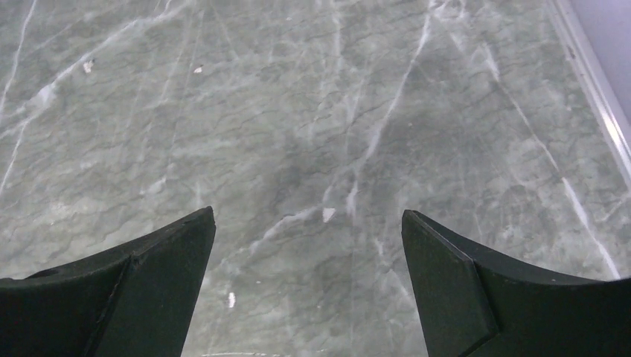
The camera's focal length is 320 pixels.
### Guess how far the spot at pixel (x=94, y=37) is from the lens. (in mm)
Roughly 230 mm.

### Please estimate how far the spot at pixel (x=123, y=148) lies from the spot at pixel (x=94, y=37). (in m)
Roughly 0.092 m.

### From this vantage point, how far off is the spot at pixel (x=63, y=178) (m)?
Roughly 0.201 m.

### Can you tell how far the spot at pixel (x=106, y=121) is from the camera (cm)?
Roughly 21.3 cm.

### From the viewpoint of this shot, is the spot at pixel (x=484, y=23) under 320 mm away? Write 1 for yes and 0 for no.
1

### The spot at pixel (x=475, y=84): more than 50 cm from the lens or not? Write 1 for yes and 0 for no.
0

